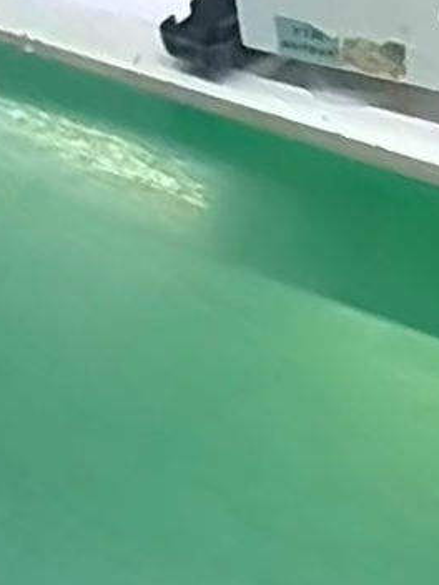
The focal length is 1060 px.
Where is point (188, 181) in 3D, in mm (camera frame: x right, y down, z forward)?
(-17, -63, 599)

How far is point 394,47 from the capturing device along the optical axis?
0.569 m

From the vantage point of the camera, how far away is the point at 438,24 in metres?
0.544

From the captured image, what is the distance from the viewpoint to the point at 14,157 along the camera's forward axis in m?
0.630

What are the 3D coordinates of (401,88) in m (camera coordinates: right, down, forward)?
(0.106, -0.118, 0.607)

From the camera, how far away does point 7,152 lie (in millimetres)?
636

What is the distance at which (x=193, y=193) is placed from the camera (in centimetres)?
59.2

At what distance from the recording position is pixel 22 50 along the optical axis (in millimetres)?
712

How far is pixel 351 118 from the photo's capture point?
0.611 meters

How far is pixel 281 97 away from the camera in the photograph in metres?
0.632

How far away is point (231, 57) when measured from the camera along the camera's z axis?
63.9cm

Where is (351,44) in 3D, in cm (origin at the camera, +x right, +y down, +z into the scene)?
(7.4, -13.8, 58.4)

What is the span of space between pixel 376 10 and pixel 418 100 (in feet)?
0.212
